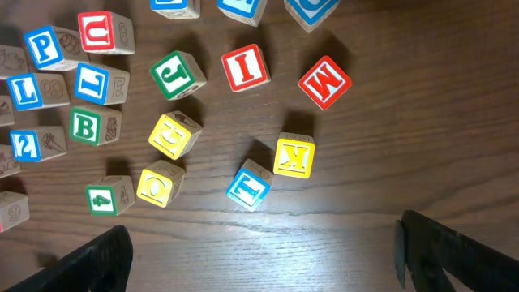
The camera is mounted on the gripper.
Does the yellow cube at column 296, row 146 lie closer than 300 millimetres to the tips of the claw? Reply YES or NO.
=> YES
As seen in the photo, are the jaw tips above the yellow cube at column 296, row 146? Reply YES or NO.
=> NO
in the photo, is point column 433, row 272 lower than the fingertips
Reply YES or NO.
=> YES
